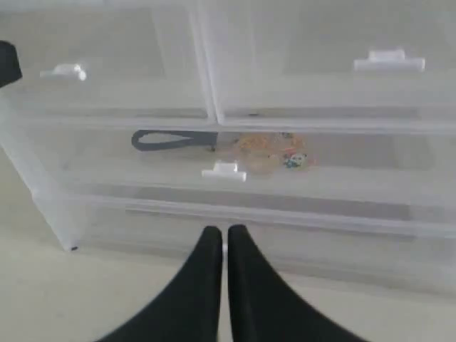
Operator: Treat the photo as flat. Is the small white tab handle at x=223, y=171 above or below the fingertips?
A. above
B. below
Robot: A
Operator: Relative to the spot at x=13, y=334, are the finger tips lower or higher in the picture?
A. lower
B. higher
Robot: B
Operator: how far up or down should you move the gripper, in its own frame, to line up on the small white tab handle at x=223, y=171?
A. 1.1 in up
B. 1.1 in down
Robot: B
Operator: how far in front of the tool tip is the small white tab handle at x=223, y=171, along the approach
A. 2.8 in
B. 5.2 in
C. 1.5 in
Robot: B
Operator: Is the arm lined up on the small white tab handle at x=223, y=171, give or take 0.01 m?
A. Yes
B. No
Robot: B
